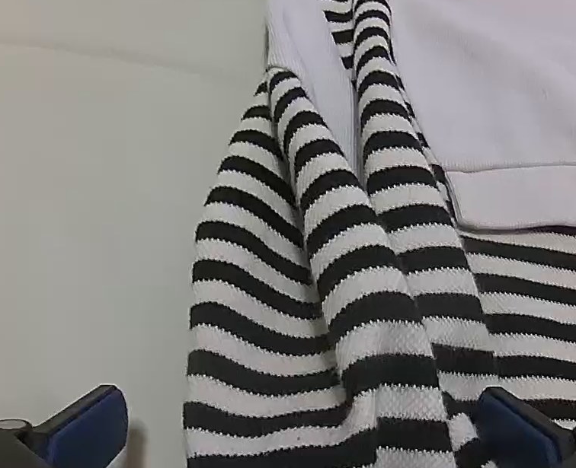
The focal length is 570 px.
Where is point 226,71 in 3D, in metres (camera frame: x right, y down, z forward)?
(-0.030, -0.078, 0.265)

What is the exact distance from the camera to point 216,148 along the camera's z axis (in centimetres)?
24.1

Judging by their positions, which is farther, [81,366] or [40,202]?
[40,202]

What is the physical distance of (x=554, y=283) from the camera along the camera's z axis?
0.20 m

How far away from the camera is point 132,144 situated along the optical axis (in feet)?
0.80

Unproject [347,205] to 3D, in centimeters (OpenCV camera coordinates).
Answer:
(1.8, -0.9, 17.5)

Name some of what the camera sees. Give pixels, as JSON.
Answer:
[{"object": "bunched striped hem", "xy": [321, 434]}]

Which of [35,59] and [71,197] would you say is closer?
[71,197]

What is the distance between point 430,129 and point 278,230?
94 millimetres

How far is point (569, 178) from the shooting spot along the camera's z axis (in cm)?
22.1

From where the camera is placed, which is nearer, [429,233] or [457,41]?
[429,233]

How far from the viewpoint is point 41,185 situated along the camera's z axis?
0.23 m

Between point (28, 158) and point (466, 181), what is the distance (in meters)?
0.19

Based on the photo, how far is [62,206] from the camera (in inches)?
8.89

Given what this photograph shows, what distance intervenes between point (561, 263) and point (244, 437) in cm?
13.7

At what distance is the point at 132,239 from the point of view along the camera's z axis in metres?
0.22

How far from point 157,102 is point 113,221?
2.57 inches

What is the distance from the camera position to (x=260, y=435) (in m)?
0.15
